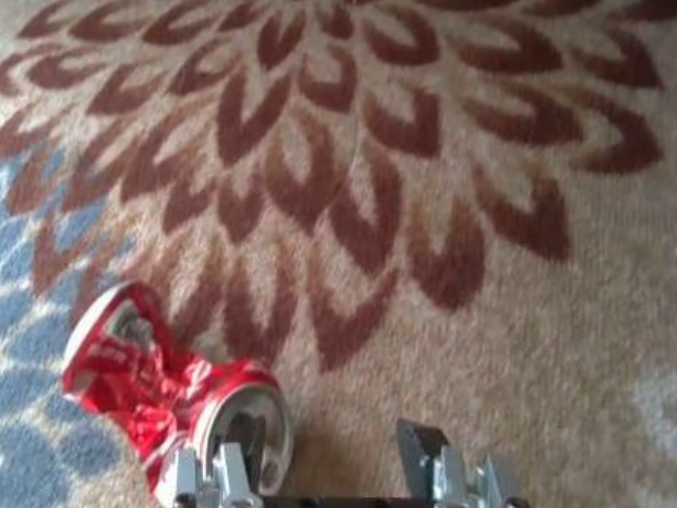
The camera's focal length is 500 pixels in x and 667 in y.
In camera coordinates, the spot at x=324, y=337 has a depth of 0.270 meters.
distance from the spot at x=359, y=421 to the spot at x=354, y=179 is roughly 0.119 meters
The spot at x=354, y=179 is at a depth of 0.315 meters.
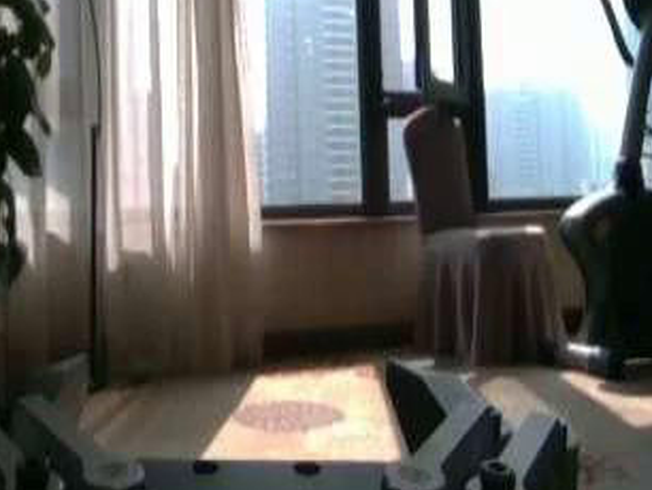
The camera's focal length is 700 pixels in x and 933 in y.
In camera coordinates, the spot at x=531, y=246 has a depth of 3.205 meters.
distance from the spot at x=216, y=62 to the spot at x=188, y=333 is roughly 0.885 meters
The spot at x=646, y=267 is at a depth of 3.027 meters.
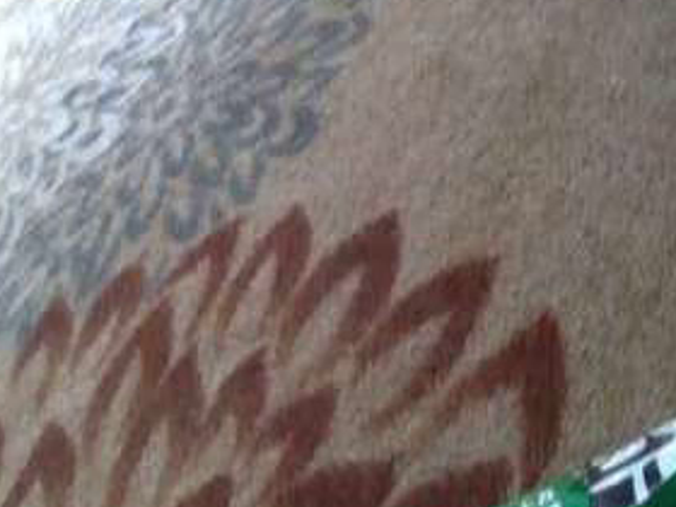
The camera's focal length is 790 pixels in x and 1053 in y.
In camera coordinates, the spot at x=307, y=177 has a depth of 0.411 meters.
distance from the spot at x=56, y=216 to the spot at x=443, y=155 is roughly 0.251 meters
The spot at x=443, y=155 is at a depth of 0.375 meters.
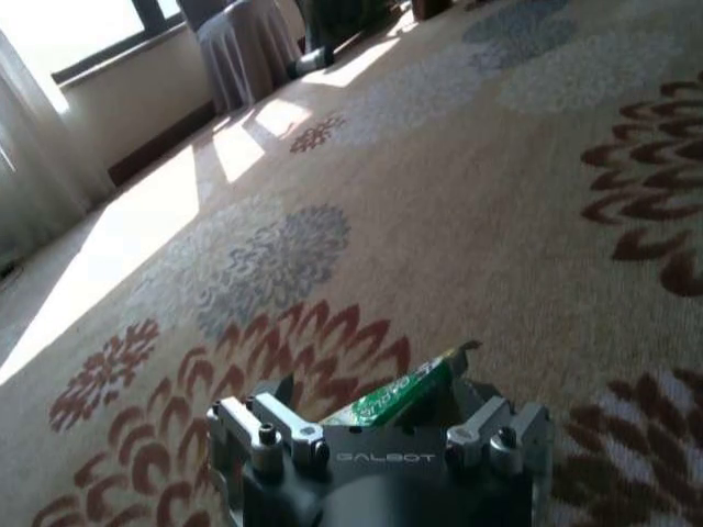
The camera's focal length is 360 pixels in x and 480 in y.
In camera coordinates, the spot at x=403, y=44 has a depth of 1.610 meters.
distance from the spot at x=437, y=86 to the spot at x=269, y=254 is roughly 0.645 meters
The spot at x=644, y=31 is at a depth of 0.763 meters.
